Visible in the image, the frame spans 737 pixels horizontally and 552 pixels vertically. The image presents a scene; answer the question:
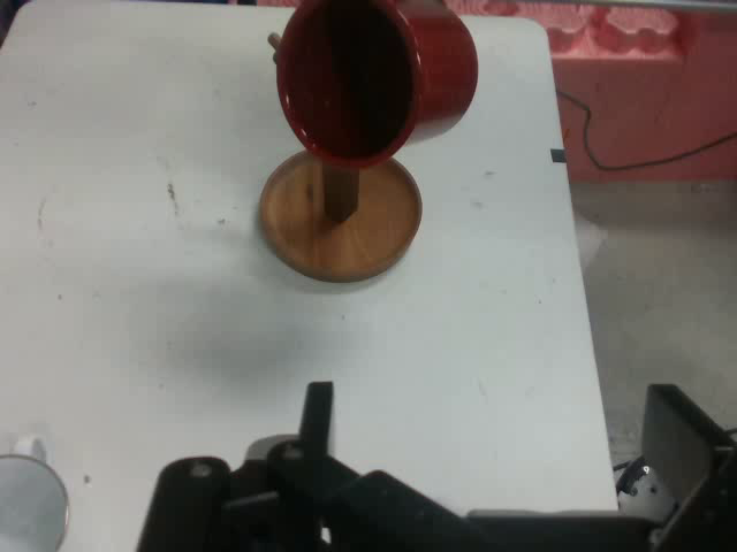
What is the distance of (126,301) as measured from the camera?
0.60m

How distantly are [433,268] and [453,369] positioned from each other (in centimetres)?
10.1

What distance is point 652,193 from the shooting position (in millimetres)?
1433

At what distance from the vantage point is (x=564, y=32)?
114.7cm

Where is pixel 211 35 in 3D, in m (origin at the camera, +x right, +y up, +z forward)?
(-0.178, 0.272, 0.791)

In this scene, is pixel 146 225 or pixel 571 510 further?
pixel 146 225

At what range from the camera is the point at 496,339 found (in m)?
0.59

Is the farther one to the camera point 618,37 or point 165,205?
point 618,37

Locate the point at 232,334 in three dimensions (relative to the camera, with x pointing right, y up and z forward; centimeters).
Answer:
(-11.6, -5.0, 58.8)

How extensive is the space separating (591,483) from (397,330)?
0.19m

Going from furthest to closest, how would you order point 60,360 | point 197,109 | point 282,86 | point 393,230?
1. point 197,109
2. point 393,230
3. point 60,360
4. point 282,86

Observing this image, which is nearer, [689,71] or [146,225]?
[146,225]

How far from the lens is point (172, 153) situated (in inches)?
27.39

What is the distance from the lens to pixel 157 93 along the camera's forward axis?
73.9cm

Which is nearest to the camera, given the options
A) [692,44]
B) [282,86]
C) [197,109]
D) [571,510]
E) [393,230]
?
[282,86]

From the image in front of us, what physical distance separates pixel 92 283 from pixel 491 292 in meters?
0.35

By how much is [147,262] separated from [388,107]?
279mm

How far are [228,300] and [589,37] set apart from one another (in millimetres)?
856

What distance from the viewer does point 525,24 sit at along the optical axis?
80.8 centimetres

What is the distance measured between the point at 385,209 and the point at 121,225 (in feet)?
0.80

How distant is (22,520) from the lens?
488 millimetres

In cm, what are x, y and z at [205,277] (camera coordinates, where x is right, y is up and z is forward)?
(-14.5, -0.2, 61.9)

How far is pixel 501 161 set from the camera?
69.9 centimetres
